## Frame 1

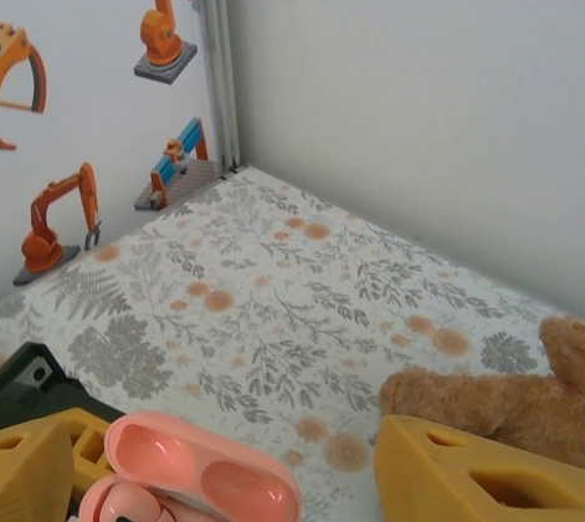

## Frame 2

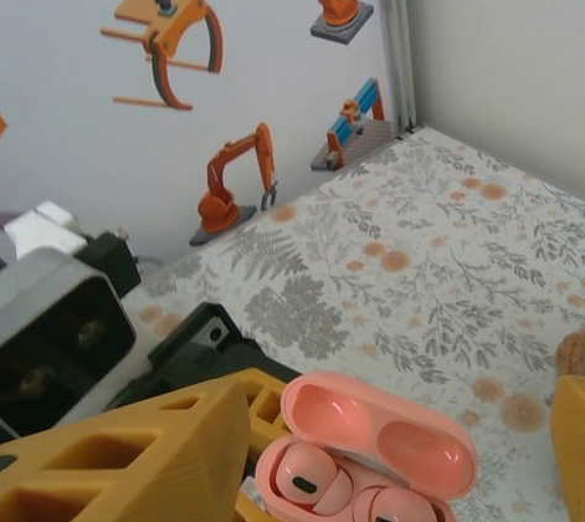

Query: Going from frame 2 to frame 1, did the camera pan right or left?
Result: Right
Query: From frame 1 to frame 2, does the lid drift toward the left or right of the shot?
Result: Right
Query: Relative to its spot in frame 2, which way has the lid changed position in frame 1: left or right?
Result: Left
